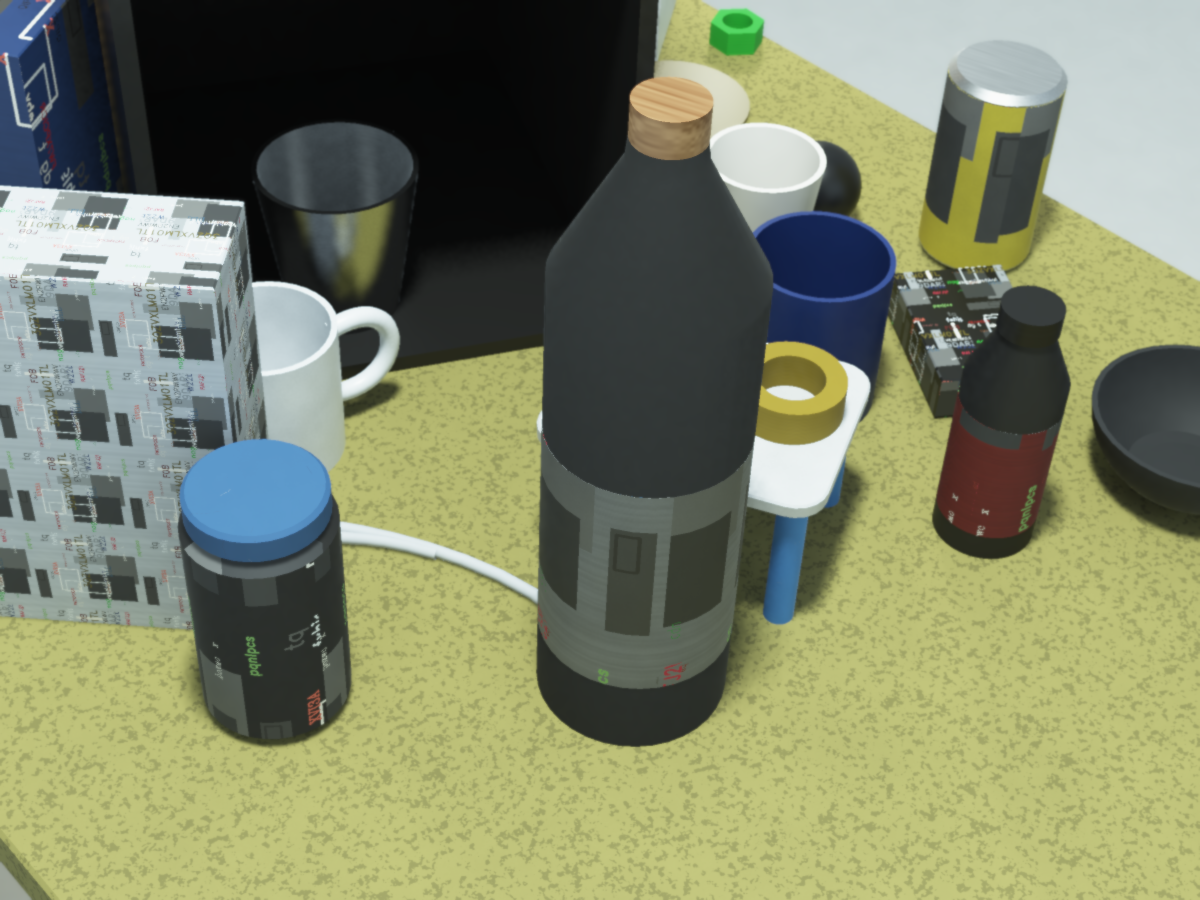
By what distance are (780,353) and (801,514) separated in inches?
3.45

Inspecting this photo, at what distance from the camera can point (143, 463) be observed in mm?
849

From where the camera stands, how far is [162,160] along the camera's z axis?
3.890ft

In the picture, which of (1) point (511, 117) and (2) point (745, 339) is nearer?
(2) point (745, 339)

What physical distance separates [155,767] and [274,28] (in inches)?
21.76

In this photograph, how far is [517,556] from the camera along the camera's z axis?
3.163ft

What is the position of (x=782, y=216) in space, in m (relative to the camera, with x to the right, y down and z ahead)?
(0.096, -0.122, 1.027)

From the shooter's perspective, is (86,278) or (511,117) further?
(511,117)

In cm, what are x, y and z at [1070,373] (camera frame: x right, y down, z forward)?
(26.0, -4.2, 108.3)

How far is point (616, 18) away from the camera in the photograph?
3.273 feet

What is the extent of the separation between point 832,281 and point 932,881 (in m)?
0.354

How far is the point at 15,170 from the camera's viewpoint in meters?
0.989

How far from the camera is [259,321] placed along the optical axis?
3.298 ft

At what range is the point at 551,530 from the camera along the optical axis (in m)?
0.819

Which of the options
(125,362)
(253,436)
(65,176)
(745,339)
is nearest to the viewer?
(745,339)

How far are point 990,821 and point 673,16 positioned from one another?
68.7cm

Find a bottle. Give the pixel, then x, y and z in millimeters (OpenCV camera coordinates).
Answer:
[648,431], at (19, -7, 751)

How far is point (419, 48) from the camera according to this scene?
50.32 inches
